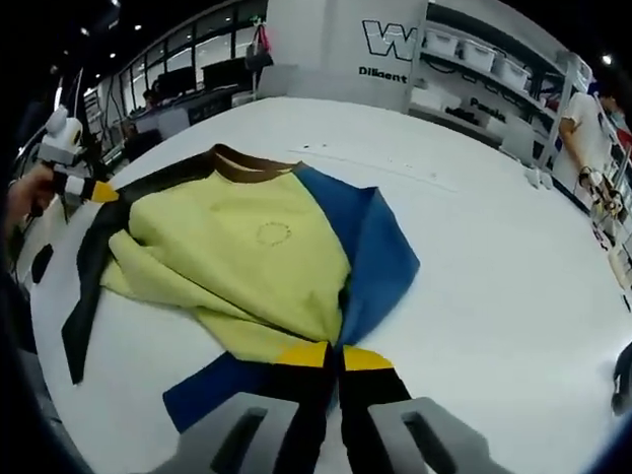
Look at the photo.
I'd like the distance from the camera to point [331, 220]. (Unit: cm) 20.6 cm, roughly.
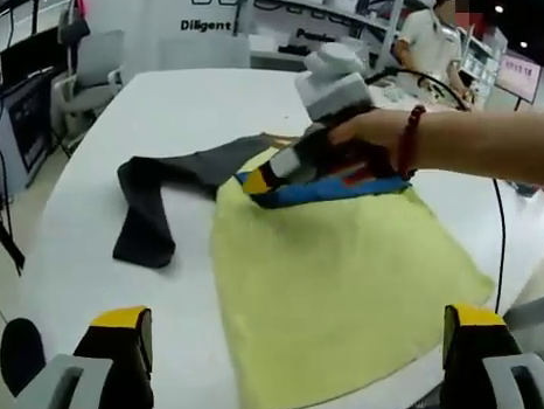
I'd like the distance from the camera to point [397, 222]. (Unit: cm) 33.3 cm, roughly.
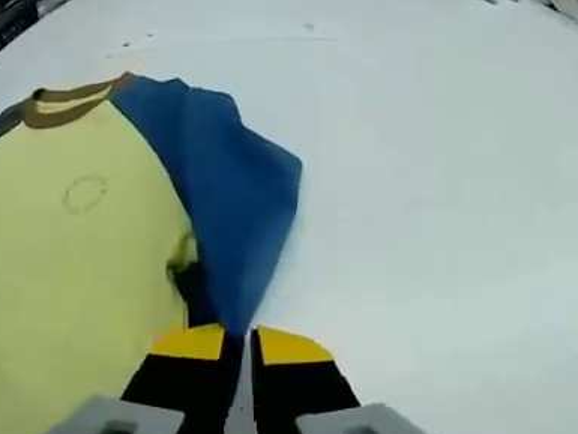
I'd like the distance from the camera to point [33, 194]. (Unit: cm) 17.3 cm, roughly.
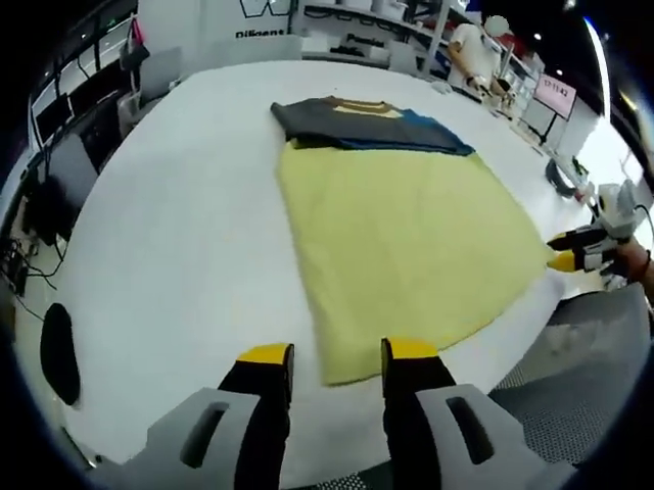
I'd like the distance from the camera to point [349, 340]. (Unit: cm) 13.2 cm, roughly.
